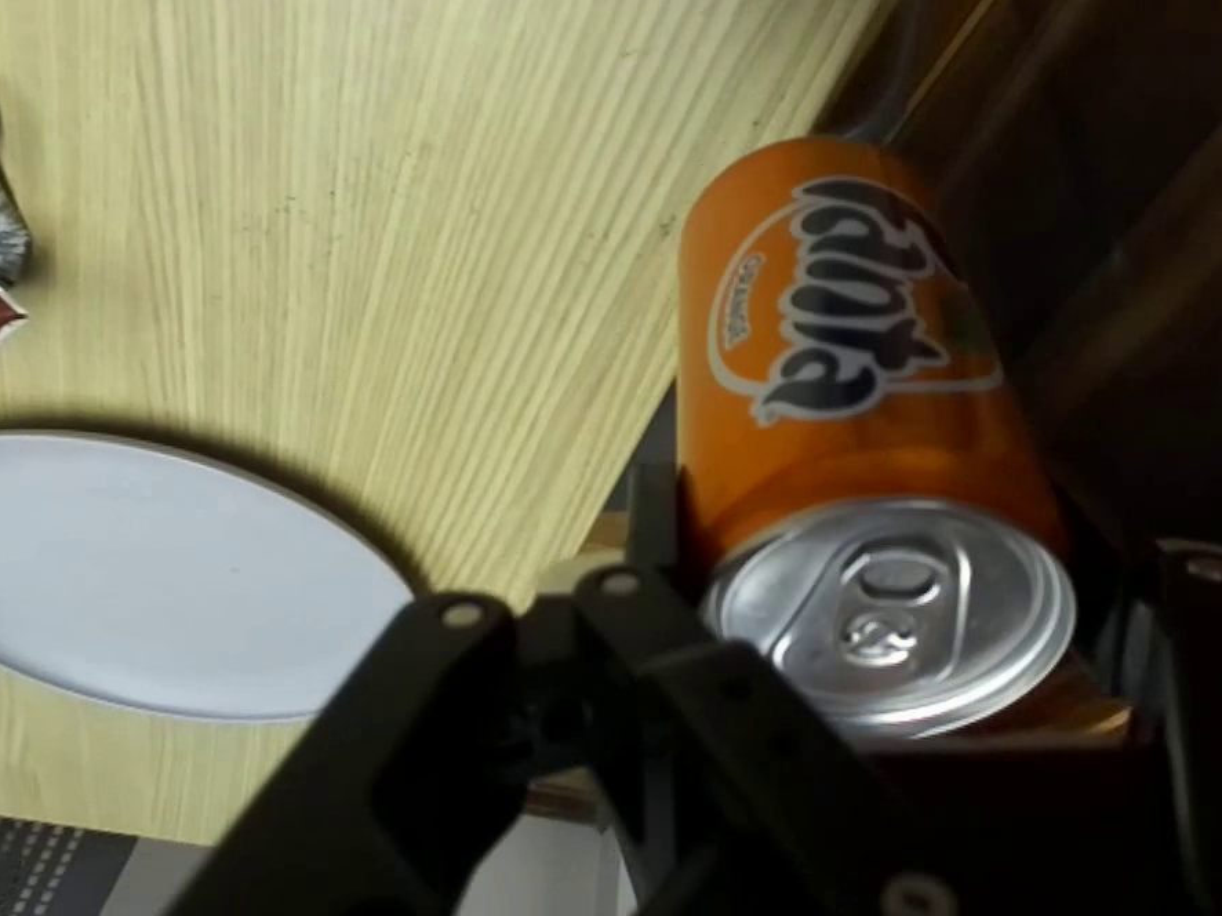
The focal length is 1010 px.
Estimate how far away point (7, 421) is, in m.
0.434
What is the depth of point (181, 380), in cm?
41.1
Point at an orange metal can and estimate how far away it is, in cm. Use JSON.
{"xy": [846, 400], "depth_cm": 14.6}
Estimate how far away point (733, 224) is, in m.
0.189
